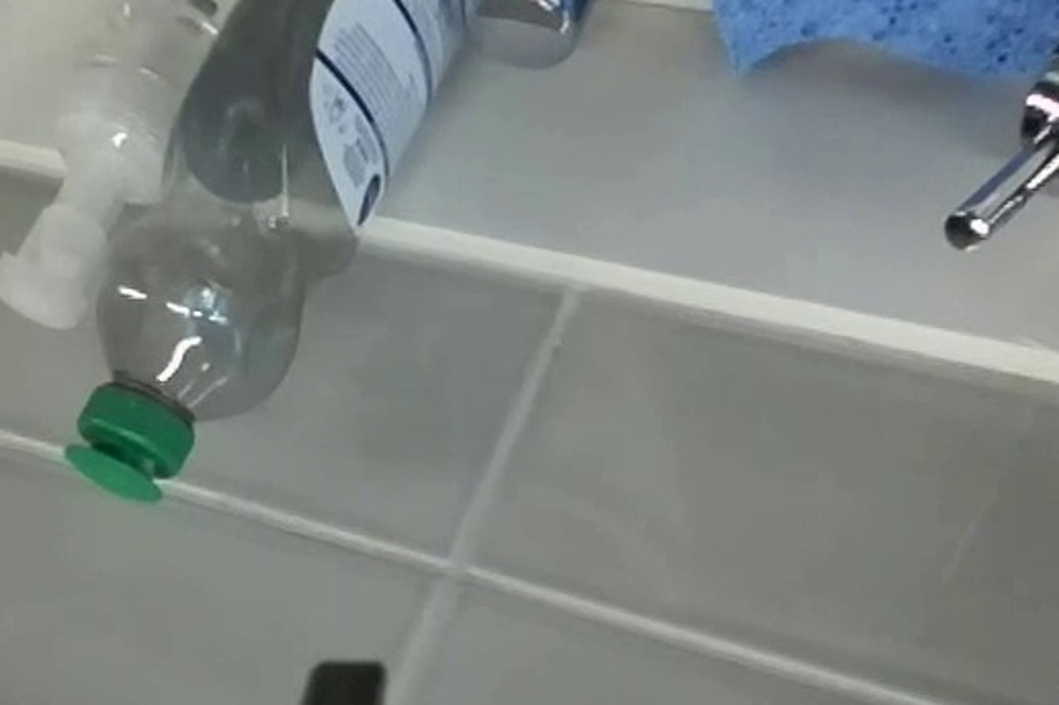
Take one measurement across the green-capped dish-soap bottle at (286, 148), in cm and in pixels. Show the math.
True span ~ 6.1 cm
Edge pixels: (185, 97), (380, 197)
Span in the image = sqrt((380 - 185)**2 + (197 - 97)**2) = 219 px
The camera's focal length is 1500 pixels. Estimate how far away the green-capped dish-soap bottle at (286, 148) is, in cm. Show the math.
Distance = focal length * true span / span in the image = 1500 * 6.1 / 219 = 41.8 cm
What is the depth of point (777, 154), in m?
0.461
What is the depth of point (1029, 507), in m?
0.409
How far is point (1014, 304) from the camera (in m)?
0.423
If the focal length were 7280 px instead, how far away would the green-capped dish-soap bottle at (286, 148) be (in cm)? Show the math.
Distance = focal length * true span / span in the image = 7280 * 6.1 / 219 = 202.8 cm
